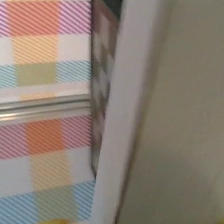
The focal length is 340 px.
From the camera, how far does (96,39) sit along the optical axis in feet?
1.695

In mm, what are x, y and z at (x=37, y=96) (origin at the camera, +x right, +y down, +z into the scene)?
(-180, -38, 850)

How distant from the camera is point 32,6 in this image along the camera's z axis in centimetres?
59.1

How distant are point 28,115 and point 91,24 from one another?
1.324 ft

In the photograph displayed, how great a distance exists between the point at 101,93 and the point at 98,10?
4.88 inches

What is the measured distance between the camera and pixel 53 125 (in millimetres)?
873

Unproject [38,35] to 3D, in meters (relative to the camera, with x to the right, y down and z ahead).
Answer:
(-0.138, -0.145, 0.658)

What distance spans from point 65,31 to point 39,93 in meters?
0.230

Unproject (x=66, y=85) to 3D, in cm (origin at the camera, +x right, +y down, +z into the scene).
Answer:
(-10.6, -6.4, 83.3)

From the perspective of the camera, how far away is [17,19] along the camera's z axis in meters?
0.612

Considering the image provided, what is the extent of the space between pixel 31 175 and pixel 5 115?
0.160 m

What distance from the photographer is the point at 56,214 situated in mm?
774

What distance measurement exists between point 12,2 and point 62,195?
1.426ft

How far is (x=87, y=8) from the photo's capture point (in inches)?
24.36

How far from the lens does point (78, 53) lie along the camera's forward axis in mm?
731

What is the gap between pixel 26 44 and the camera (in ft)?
2.213

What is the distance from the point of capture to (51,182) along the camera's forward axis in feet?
2.647

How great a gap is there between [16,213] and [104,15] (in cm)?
50.3
